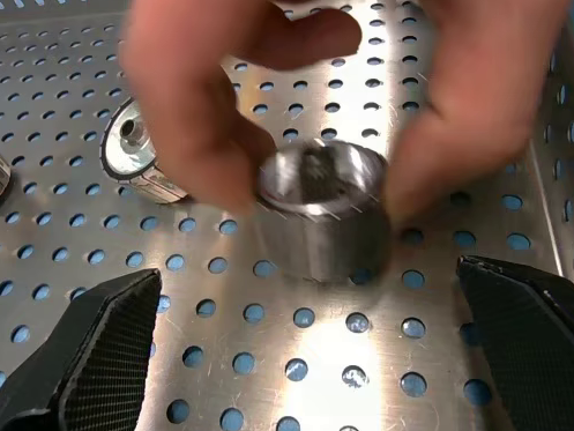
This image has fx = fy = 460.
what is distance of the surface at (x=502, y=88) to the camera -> 3.5 inches
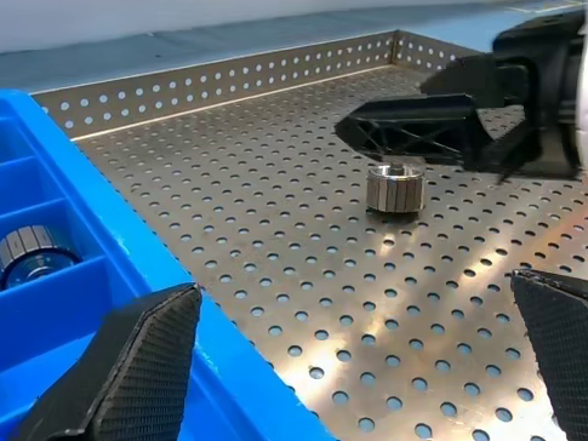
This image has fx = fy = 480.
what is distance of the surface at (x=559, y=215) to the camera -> 11.4 inches
